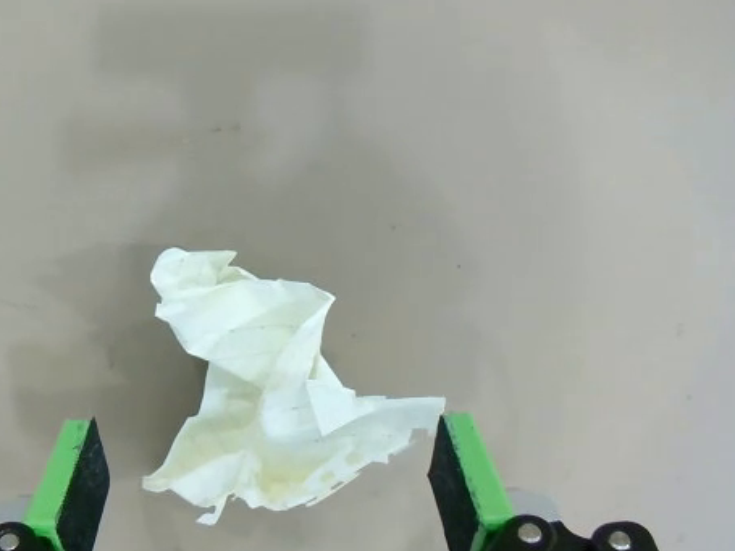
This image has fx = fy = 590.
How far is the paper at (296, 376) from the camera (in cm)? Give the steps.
True span ≈ 5.7 cm
Endpoints: (292, 505), (299, 283)
Span in pixels = √((299 − 292)² + (505 − 283)²) = 222 px
Distance from the camera = focal length × true span ÷ span in pixels = 590 × 5.7 ÷ 222 = 15.1 cm
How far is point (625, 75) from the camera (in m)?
0.176
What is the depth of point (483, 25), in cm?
16.8
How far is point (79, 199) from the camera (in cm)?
16.7
